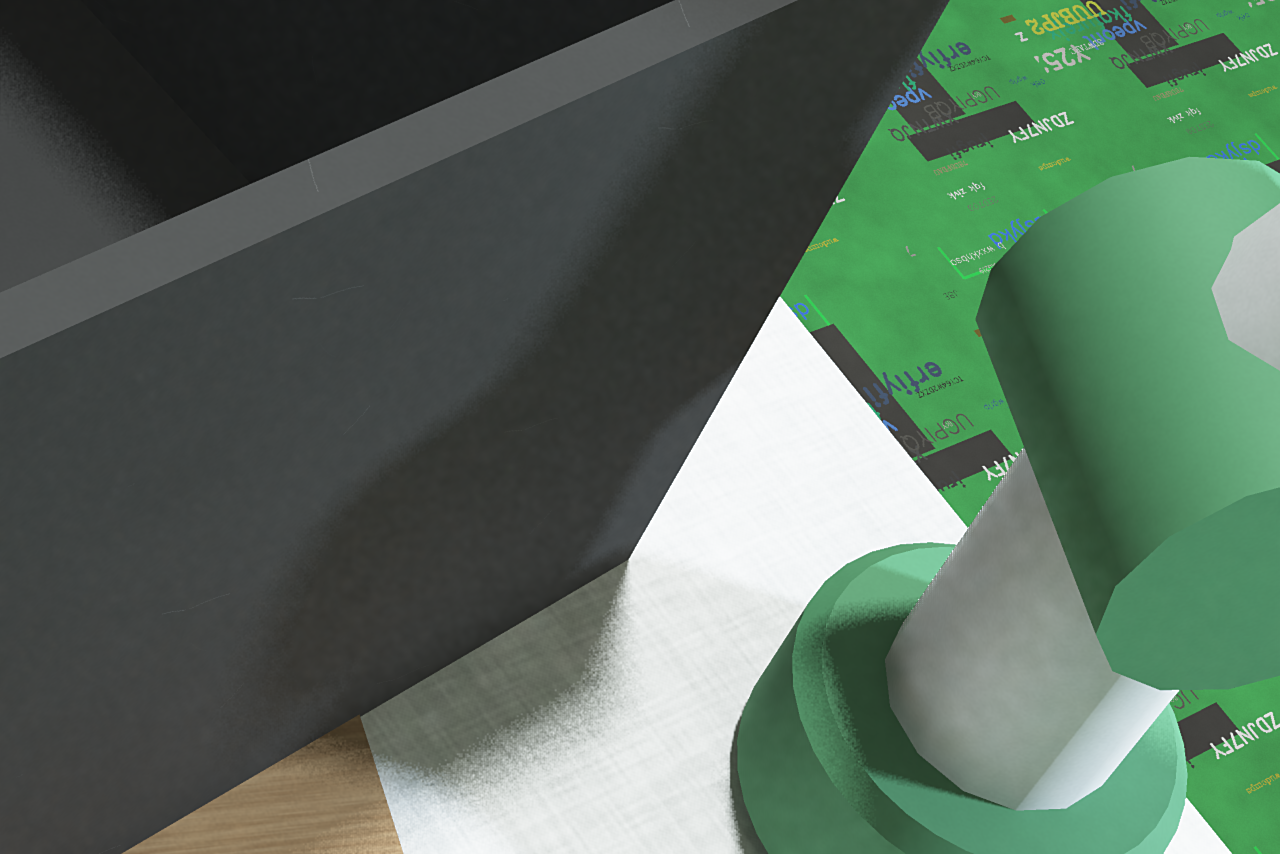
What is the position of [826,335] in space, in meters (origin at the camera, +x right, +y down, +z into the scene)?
(0.112, -0.055, 2.013)

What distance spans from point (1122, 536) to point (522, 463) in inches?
3.99

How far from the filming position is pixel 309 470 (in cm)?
48.6

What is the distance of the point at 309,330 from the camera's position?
448 mm

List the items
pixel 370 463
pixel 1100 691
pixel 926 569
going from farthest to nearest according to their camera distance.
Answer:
pixel 926 569 → pixel 1100 691 → pixel 370 463

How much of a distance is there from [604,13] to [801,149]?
57 millimetres

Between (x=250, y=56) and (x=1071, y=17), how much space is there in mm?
1706

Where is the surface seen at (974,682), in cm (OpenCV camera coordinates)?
(5.6, 4.3, 56.7)

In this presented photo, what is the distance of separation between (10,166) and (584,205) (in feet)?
0.631

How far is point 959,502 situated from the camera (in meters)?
1.963

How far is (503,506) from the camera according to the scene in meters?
0.560

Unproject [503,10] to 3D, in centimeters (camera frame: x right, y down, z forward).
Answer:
(-2.4, -7.3, 58.9)

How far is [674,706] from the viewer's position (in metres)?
0.617

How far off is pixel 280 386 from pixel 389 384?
3.0 centimetres

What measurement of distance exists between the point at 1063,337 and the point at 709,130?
0.234 feet

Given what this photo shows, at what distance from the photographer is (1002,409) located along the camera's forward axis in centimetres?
202.5

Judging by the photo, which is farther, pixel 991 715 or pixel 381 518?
pixel 991 715

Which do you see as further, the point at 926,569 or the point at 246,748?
the point at 926,569

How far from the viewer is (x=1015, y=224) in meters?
2.138

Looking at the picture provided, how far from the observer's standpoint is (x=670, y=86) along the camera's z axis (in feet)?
1.553

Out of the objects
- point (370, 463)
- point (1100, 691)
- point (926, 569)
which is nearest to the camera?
point (370, 463)

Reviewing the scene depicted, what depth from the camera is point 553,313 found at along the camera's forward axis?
0.508 metres

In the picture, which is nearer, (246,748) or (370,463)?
(370,463)
